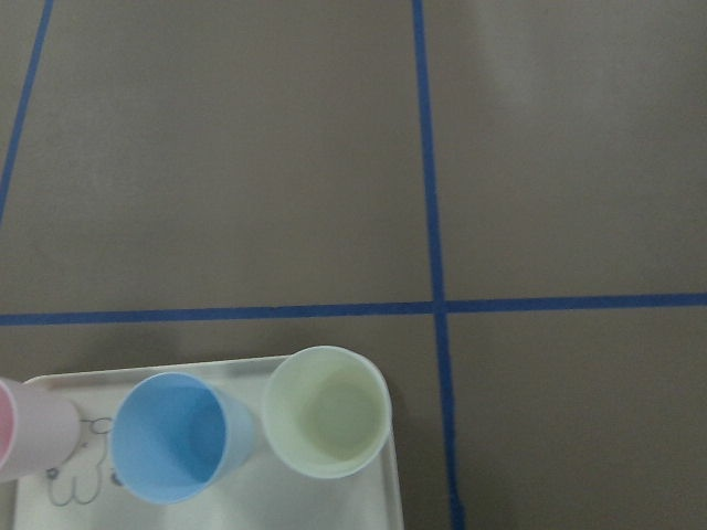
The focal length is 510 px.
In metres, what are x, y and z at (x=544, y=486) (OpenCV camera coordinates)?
(0.130, 0.150, 0.351)

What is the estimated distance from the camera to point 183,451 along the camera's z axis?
14.51 inches

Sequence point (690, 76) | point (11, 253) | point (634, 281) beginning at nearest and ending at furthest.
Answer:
point (634, 281)
point (690, 76)
point (11, 253)

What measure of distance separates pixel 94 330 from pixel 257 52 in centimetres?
29.8

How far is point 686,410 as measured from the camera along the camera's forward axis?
355mm

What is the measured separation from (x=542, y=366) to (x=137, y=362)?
315 millimetres

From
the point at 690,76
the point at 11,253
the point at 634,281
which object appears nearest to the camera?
the point at 634,281

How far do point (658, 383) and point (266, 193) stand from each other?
33.8 cm

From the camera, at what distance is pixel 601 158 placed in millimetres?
420

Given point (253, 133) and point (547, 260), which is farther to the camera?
point (253, 133)

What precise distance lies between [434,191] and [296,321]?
0.157 meters

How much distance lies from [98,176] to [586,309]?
1.432ft

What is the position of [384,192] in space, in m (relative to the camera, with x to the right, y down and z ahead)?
(0.026, -0.064, 0.435)

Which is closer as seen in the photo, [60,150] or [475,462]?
[475,462]

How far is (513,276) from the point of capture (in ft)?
1.310

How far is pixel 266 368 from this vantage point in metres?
0.394

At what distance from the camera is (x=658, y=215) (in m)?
0.400

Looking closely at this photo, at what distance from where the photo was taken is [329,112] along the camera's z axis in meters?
0.467

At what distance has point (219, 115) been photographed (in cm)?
48.1

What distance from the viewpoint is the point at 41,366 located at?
42.4 centimetres

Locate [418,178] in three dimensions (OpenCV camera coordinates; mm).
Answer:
(54, -76, 435)

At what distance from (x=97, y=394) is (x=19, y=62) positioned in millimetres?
371

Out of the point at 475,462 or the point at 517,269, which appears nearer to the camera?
the point at 475,462
